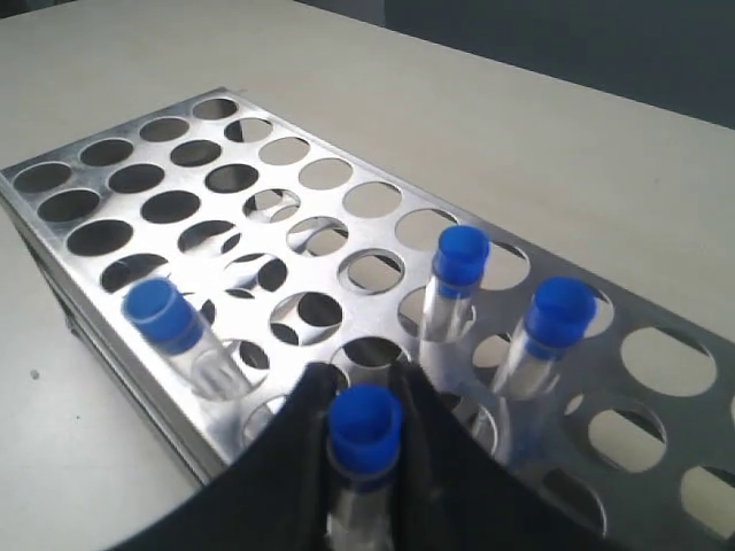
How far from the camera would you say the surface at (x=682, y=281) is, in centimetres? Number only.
28.8
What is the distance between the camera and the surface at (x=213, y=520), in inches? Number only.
2.5
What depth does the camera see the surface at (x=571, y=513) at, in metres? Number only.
0.115
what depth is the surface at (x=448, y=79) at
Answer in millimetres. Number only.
496
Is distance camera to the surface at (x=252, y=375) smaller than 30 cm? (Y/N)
Y
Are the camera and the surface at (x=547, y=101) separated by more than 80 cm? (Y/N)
N
